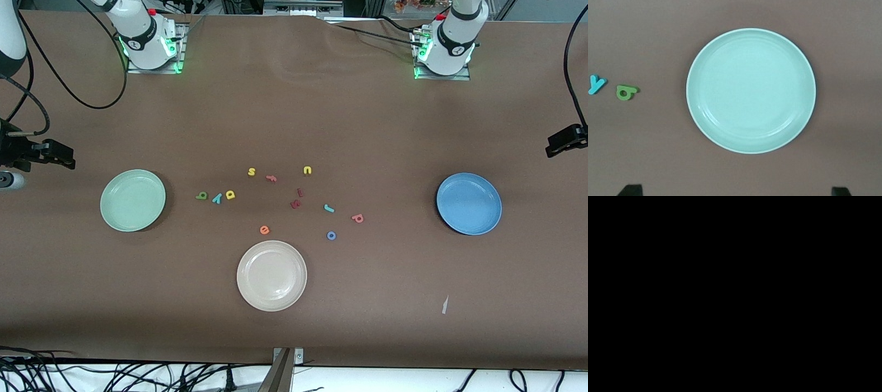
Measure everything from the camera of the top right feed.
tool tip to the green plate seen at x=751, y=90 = 35.1 cm
